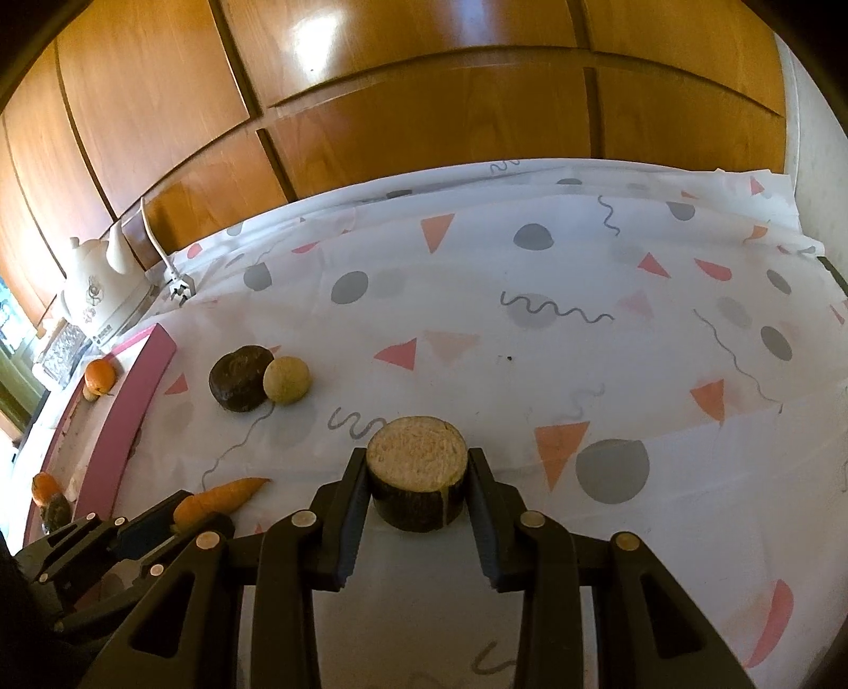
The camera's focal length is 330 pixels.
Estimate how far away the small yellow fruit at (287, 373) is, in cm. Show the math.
True size ≈ 2.5 cm
Edge pixels: (287, 356), (287, 404)
Size in pixels = 404 - 356 = 48 px
Depth = focal length * true size / size in pixels = 330 * 2.5 / 48 = 17.2 cm
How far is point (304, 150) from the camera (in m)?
0.311
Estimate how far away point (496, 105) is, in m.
0.255
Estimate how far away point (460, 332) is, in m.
0.175
